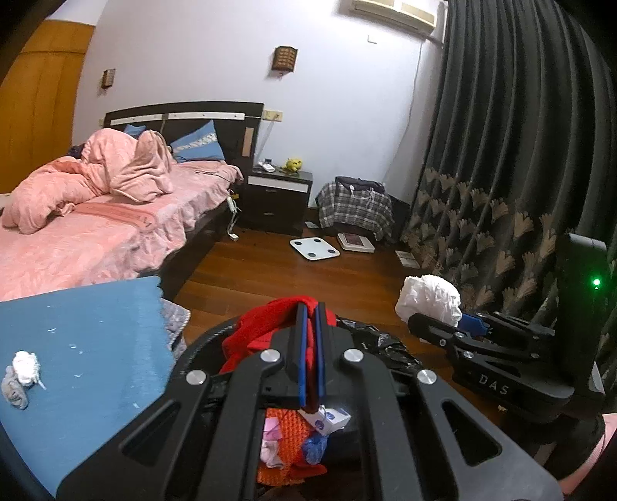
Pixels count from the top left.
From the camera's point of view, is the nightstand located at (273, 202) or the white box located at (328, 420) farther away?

The nightstand lies farther out.

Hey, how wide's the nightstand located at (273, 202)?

roughly 52.4 centimeters

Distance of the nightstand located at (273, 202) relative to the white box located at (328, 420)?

Straight line: 163.5 centimeters.

